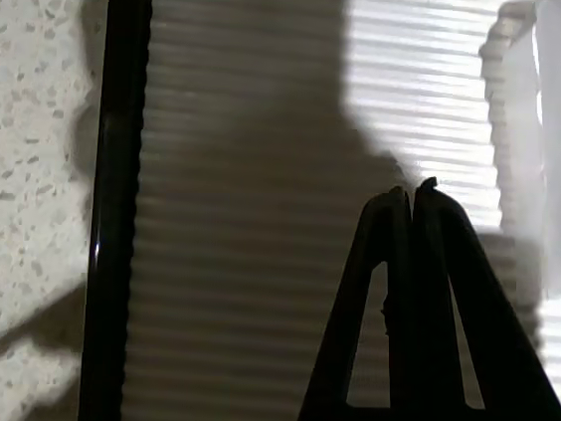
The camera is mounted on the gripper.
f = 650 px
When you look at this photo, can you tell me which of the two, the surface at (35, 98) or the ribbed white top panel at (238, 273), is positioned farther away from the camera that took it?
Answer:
That would be the surface at (35, 98).
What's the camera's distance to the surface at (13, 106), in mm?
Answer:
Roughly 218 mm.
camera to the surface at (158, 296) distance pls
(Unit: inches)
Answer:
It's 6.0 in away.
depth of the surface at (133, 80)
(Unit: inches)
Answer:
Maybe 5.9 in.
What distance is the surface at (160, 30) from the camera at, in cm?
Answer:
Roughly 15.1 cm.
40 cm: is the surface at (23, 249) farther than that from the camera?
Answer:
no
